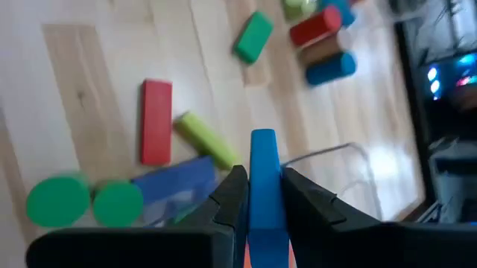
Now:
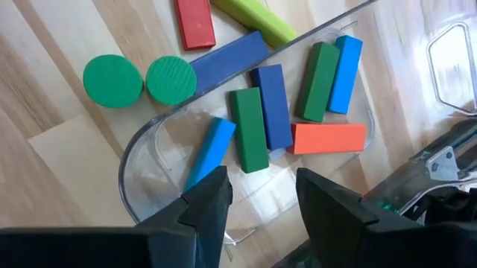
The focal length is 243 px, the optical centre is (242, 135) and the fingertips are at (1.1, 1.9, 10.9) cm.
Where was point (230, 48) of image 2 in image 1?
[181, 168]
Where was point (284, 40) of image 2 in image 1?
[229, 166]
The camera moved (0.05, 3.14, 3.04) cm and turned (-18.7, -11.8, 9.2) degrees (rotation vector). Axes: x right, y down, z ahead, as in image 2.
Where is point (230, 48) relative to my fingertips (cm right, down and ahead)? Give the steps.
In image 1: (181, 168)
Lens distortion: small
Corrected for the turn = (181, 168) rotated by (18.7, 11.8, -9.2) degrees = (232, 93)
Disparity in y = 93 - 48 = 45 px
Pixels from centre = 93 - 135 = -42 px
Depth = (focal length * move down - pixels from centre * move ahead) / disparity = (243 * 3.14 - (-42) * 3.04) / 45 = (763.02 - (-127.68)) / 45 = 890.7 / 45 = 19.8 cm
Right of the camera = (x - centre x) * depth / focal length = (230 - 242) * 19.8 / 243 = -1.0 cm
Down from the camera = (y - centre y) * depth / focal length = (48 - 135) * 19.8 / 243 = -7.1 cm
Offset = (right, down, depth) - fingertips = (-1.0, -7.1, 19.8) - (1.1, 1.9, 10.9) = (-2.1, -9.0, 8.9) cm
Between the fingers? no
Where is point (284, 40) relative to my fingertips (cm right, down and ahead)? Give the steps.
In image 1: (229, 166)
Lens distortion: small
Corrected for the turn = (229, 166) rotated by (18.7, 11.8, -9.2) degrees = (278, 83)
Disparity in y = 83 - 40 = 43 px
Pixels from centre = 83 - 135 = -52 px
Depth = (focal length * move down - pixels from centre * move ahead) / disparity = (243 * 3.14 - (-52) * 3.04) / 43 = (763.02 - (-158.08)) / 43 = 921.1 / 43 = 21.4 cm
Right of the camera = (x - centre x) * depth / focal length = (284 - 242) * 21.4 / 243 = 3.7 cm
Down from the camera = (y - centre y) * depth / focal length = (40 - 135) * 21.4 / 243 = -8.4 cm
Offset = (right, down, depth) - fingertips = (3.7, -8.4, 21.4) - (1.1, 1.9, 10.9) = (2.6, -10.3, 10.5) cm
Between the fingers? no
